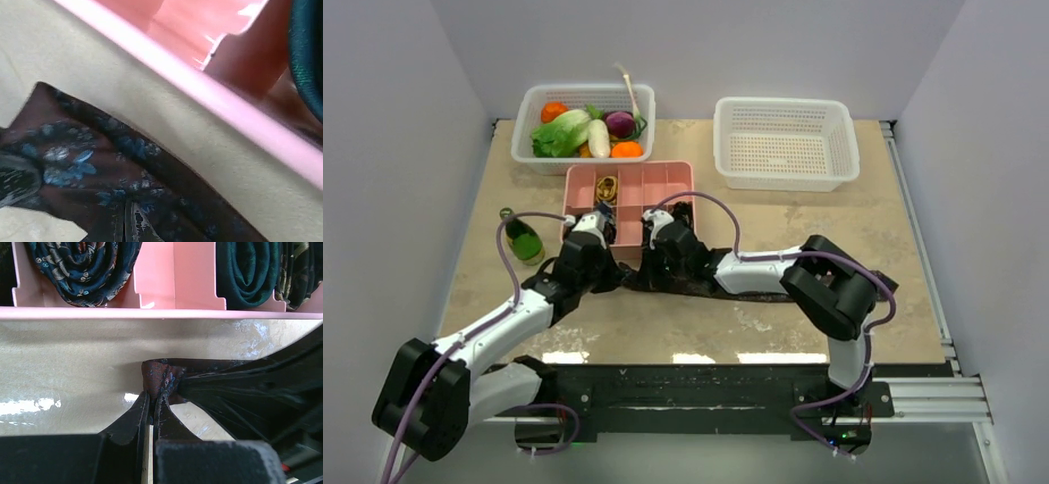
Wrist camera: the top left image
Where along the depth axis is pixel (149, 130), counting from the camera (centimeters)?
about 17.7 centimeters

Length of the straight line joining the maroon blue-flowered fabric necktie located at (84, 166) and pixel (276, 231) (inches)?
about 3.1 inches

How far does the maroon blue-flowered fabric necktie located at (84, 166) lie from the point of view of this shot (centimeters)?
about 13.4 centimeters

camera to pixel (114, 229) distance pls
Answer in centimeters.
about 11.0 centimeters

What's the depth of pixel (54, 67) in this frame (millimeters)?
about 199 millimeters

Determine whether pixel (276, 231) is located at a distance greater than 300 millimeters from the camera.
nope

